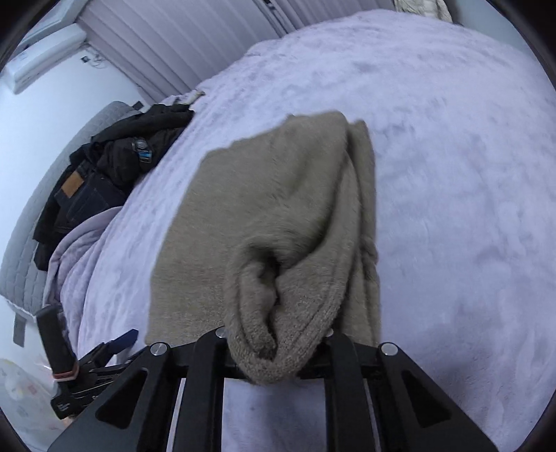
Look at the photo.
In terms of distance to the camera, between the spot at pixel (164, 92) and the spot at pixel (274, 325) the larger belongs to the spot at pixel (164, 92).
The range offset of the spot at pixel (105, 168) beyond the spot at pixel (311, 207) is 376 mm.
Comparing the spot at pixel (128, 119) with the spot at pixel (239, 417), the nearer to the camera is the spot at pixel (239, 417).
